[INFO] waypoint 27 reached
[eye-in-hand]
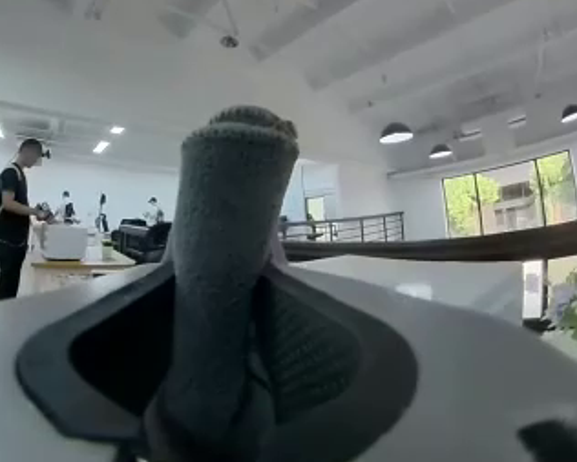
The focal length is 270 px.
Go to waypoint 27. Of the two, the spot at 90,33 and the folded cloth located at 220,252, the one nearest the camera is the folded cloth located at 220,252.
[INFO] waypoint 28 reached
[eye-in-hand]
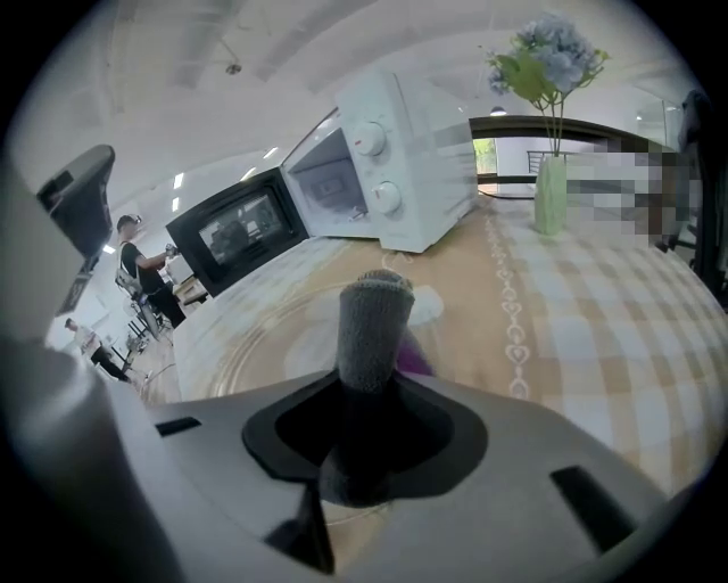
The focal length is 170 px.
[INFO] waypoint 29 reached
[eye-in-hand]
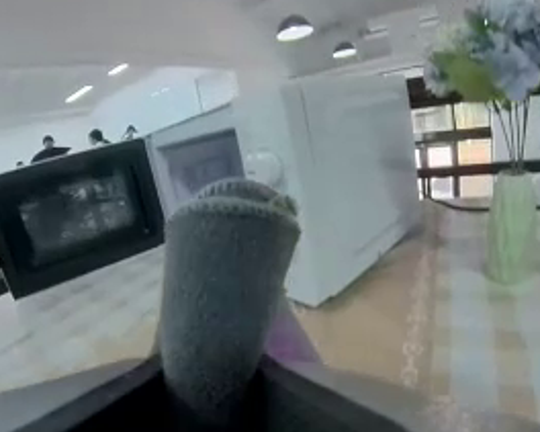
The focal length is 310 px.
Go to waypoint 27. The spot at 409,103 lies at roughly 5.62 m from the camera.
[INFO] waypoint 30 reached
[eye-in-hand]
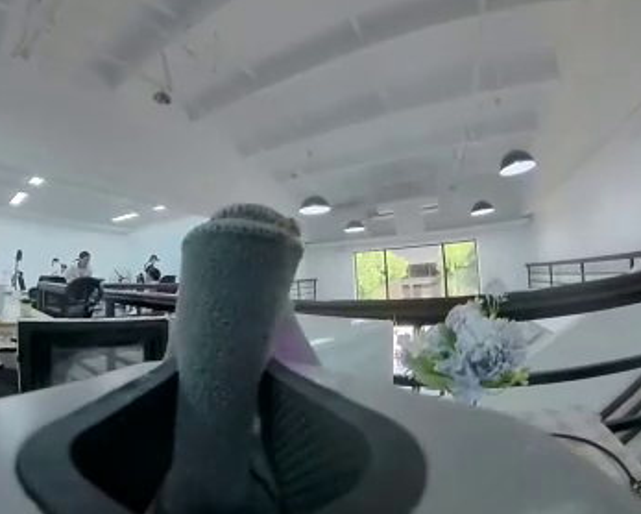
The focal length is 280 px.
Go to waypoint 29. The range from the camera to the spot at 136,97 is 5.95 m.
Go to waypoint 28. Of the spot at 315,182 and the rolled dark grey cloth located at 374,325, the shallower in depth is the rolled dark grey cloth located at 374,325.
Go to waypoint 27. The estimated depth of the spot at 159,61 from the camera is 2.72 m.
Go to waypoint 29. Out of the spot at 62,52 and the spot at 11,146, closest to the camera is the spot at 62,52.
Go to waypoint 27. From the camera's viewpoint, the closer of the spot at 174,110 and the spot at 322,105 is the spot at 174,110.
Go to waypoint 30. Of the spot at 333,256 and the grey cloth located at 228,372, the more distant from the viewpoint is the spot at 333,256.
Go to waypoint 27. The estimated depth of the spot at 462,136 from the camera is 5.47 m.
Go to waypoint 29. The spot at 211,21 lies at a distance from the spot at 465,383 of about 5.69 m.
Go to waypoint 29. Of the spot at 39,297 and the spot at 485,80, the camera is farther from the spot at 39,297.
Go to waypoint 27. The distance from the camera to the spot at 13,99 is 1.60 m.
